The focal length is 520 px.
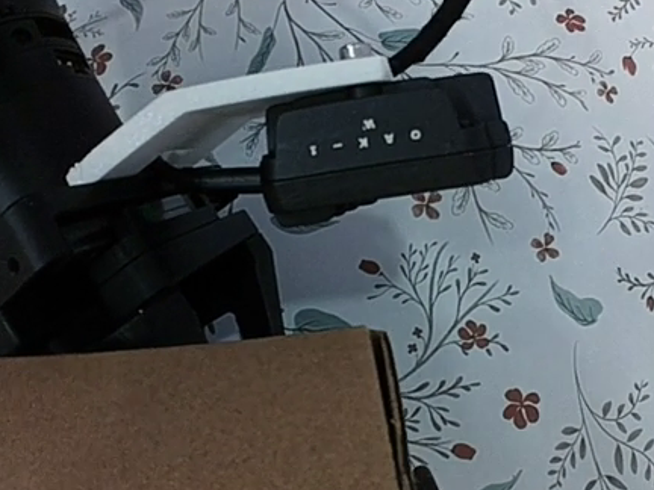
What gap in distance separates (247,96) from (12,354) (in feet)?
0.226

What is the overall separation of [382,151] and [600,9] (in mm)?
225

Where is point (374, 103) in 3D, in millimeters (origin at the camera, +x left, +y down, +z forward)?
(-9, -27, 97)

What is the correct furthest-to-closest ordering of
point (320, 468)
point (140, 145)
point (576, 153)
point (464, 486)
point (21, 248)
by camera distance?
point (576, 153), point (464, 486), point (140, 145), point (21, 248), point (320, 468)

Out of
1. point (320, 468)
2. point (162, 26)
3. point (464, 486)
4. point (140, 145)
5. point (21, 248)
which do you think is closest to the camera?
point (320, 468)

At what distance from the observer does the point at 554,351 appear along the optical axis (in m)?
0.195

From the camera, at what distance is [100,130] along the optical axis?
0.122 meters

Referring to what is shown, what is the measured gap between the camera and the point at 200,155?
126 millimetres

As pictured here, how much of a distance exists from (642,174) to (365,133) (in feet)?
0.597

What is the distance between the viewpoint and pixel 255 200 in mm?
214

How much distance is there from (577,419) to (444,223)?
0.101m

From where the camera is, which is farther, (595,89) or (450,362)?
(595,89)

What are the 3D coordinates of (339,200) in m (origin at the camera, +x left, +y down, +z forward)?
(-0.003, -0.009, 0.104)

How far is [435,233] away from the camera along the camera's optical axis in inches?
8.20

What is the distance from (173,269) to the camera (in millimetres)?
110

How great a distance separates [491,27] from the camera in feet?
0.764

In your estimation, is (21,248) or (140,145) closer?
(21,248)

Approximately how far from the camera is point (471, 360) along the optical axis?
19.6 centimetres

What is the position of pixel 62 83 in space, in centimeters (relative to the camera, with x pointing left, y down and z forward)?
(6.9, -4.0, 11.8)

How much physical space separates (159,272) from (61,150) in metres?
0.040

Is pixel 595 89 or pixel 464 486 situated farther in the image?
pixel 595 89

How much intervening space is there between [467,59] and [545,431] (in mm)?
172

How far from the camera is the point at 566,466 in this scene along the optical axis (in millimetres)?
183
